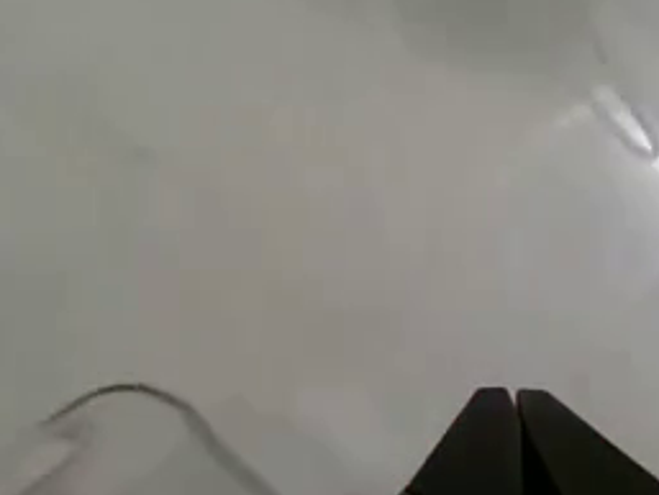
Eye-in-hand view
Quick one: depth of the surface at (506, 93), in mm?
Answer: around 344 millimeters
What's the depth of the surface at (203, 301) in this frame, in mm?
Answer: around 372 millimeters
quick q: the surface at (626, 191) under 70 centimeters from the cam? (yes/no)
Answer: yes
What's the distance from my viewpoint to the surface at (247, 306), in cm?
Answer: around 36.5 centimeters
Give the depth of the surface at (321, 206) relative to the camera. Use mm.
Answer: around 362 millimeters
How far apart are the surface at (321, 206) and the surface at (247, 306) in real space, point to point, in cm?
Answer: around 5.4 centimeters
